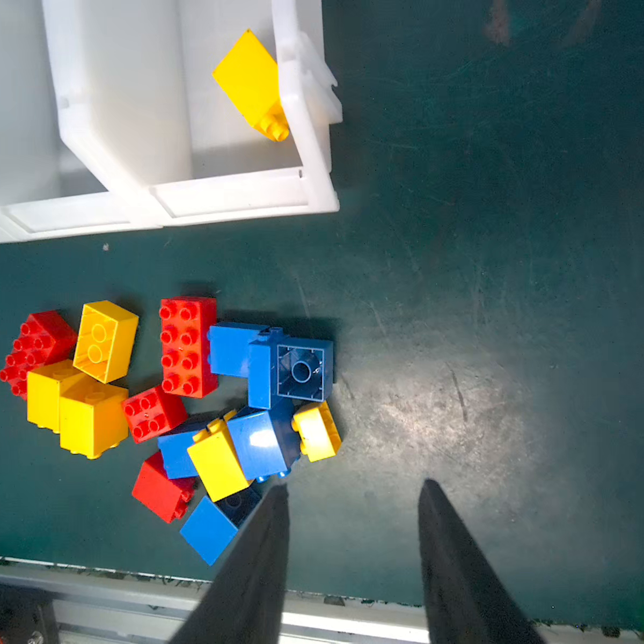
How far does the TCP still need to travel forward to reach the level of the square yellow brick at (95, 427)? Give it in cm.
Around 13.9 centimeters

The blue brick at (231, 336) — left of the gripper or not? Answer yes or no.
Yes

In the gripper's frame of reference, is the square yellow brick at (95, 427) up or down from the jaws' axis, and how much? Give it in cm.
Down by 11.2 centimeters

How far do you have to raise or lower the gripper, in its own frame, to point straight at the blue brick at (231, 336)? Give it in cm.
Down by 4.4 centimeters

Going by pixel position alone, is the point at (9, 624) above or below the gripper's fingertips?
Below

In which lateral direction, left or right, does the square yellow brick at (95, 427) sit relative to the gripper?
Left

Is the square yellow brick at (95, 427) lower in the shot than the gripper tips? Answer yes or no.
No

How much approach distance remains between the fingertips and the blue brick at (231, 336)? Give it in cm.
Around 14.9 centimeters

